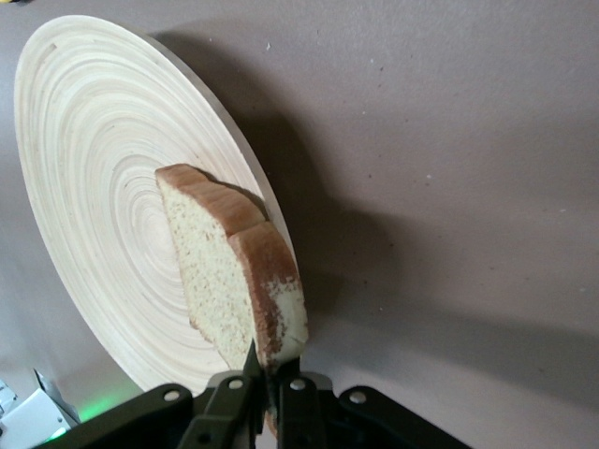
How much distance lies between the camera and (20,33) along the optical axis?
0.324 m

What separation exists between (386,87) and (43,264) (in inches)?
21.51

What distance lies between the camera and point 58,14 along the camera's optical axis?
0.280m

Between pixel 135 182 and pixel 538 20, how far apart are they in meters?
0.250

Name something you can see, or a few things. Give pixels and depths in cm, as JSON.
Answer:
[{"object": "bread", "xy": [233, 266], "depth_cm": 13.5}, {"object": "plate", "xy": [94, 159], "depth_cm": 27.4}]

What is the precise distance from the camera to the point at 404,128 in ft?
0.517

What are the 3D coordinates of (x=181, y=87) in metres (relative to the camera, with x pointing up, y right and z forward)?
(0.065, -0.057, 0.169)

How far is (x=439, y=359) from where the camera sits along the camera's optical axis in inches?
7.33

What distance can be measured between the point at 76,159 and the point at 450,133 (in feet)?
0.900

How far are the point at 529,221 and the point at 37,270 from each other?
0.624 m

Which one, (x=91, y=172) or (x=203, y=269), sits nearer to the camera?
(x=203, y=269)

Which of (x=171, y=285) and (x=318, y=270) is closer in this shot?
(x=318, y=270)

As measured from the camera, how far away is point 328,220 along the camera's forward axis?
0.647ft

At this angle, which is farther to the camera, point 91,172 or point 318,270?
point 91,172

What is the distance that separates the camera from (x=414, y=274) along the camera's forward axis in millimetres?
178

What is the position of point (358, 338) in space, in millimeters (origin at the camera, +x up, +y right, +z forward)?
(-66, 34, 213)

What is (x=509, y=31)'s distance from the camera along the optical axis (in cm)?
12.5

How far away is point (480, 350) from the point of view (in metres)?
0.171
